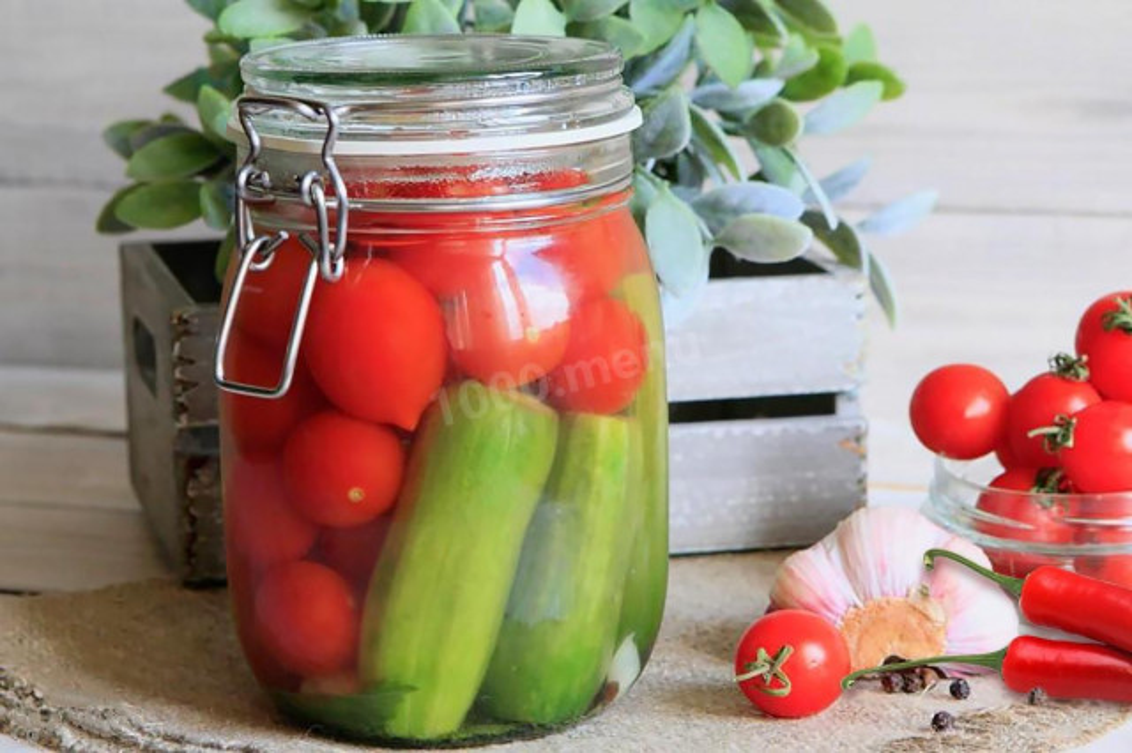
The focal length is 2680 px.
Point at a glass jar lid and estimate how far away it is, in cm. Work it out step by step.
Pixel: (441, 94)
Edge pixels: (246, 94), (632, 94)
Apparent size = 632 - 246 = 386 px
Real size ≈ 9.3 cm
Depth = focal length · real size / apparent size = 2680 · 9.3 / 386 = 64.6 cm
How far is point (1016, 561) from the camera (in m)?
0.766
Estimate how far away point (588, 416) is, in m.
0.661
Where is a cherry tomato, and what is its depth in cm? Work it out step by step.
Pixel: (375, 343)
Edge pixels: (352, 258), (400, 426)
Apparent size = √((400 - 352)² + (426 - 258)²) = 175 px
Real size ≈ 4.2 cm
Depth = focal length · real size / apparent size = 2680 · 4.2 / 175 = 64.3 cm
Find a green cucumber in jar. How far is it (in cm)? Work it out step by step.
Pixel: (648, 481)
Edge pixels: (641, 665), (648, 276)
Apparent size = √((648 - 641)² + (665 - 276)²) = 389 px
Real size ≈ 10.0 cm
Depth = focal length · real size / apparent size = 2680 · 10.0 / 389 = 68.9 cm
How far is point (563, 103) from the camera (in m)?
0.652
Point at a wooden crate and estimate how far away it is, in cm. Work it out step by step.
Pixel: (720, 407)
Edge pixels: (131, 402), (858, 412)
Apparent size = √((858 - 131)² + (412 - 402)²) = 727 px
Real size ≈ 22.2 cm
Depth = focal length · real size / apparent size = 2680 · 22.2 / 727 = 81.8 cm
